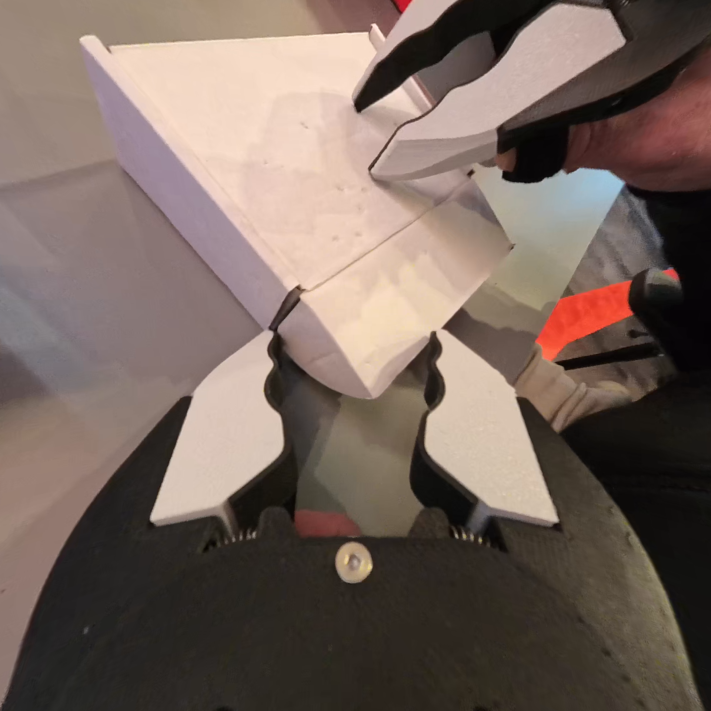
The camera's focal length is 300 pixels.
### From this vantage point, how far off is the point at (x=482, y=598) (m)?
Approximately 0.045 m

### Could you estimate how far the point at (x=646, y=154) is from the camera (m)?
Approximately 0.131 m

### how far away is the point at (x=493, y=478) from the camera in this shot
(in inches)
Approximately 2.6 in

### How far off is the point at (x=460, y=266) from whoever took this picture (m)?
Approximately 0.160 m

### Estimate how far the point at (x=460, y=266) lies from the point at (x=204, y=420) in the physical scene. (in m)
Approximately 0.142 m

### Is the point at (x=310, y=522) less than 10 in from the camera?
Yep

